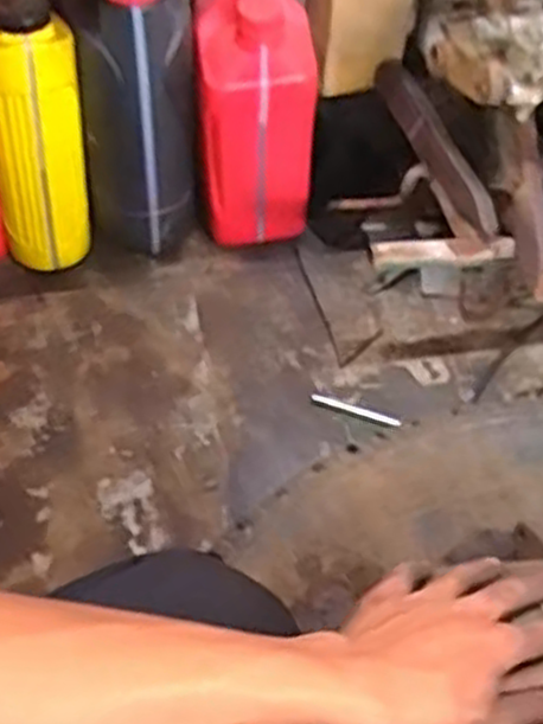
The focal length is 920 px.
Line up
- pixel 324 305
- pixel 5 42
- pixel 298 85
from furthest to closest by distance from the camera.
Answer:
pixel 324 305 > pixel 298 85 > pixel 5 42

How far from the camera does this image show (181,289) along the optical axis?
3.380 ft

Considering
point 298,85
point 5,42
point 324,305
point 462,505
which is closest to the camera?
point 462,505

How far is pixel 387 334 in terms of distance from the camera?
99.5cm

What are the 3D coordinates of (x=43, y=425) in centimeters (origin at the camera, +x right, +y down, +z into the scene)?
(-22.9, 6.5, 91.7)

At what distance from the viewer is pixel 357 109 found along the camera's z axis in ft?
3.477

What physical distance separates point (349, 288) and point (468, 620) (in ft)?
1.966

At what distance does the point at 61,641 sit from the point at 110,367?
631 mm

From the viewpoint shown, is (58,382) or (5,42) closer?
(5,42)

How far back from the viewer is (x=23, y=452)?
898mm

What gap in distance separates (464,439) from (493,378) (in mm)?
281

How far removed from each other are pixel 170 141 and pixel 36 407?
304 mm

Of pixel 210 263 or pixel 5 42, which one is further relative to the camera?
pixel 210 263

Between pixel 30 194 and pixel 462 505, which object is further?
pixel 30 194

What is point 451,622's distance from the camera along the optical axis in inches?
18.72

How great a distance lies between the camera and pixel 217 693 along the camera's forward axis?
0.374m

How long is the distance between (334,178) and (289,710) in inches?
30.72

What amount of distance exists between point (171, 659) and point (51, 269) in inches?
28.53

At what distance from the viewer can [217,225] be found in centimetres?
104.1

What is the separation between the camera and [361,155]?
1080 mm

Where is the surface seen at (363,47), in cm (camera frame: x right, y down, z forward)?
(9.7, -32.9, 100.8)

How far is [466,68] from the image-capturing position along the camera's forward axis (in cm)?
88.1

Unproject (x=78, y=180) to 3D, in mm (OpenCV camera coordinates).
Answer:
(-201, -187, 974)
